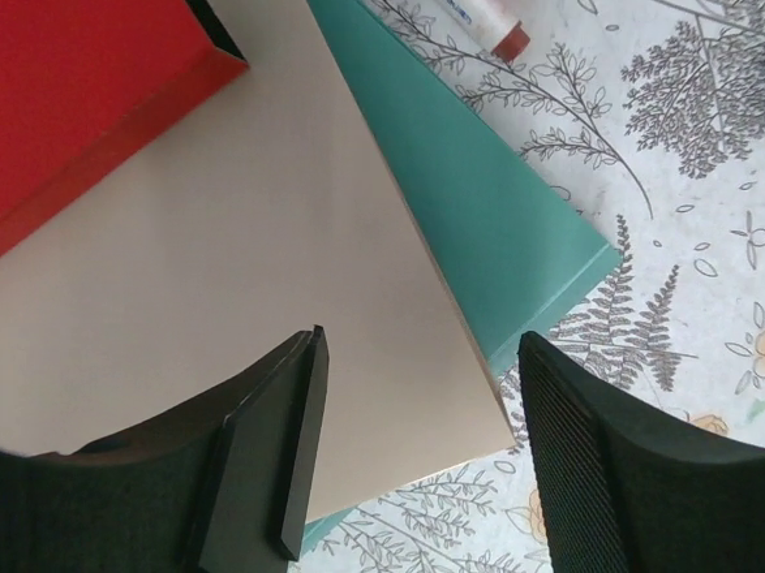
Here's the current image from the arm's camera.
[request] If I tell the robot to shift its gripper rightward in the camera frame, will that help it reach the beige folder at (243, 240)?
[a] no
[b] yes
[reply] a
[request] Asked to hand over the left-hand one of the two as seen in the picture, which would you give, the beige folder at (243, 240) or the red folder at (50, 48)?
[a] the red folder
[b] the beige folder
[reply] a
